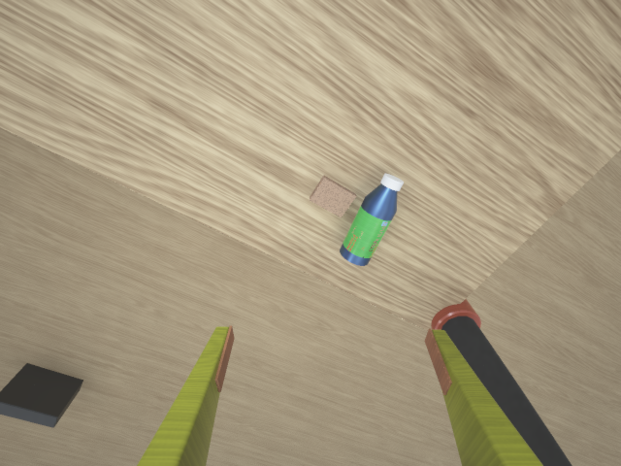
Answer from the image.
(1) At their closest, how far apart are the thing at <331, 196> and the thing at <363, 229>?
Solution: 0.5 inches
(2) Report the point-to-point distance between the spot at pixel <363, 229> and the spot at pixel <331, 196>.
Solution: 2.7 inches
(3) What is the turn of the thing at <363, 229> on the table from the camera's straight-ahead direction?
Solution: 24°
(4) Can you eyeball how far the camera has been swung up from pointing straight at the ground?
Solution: 28°
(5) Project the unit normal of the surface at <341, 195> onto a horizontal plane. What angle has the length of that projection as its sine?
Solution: 1°
